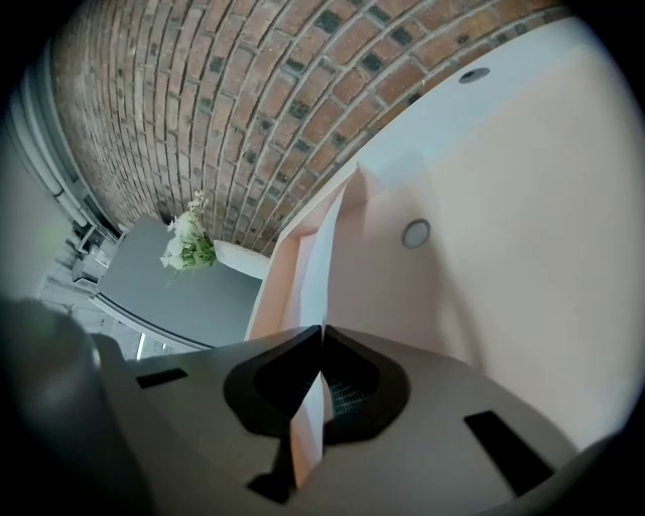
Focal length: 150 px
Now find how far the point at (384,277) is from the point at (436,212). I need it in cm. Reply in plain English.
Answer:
The 3D distance between the point at (436,212) and the point at (384,277) comes to 7.4 cm.
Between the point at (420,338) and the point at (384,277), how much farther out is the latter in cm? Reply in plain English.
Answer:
The difference in camera distance, the point at (384,277) minus the point at (420,338), is 4.8 cm.
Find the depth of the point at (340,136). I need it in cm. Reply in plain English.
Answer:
The depth of the point at (340,136) is 31.3 cm.
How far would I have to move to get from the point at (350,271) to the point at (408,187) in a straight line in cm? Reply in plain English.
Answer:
Going straight from the point at (350,271) to the point at (408,187) covers 11.7 cm.
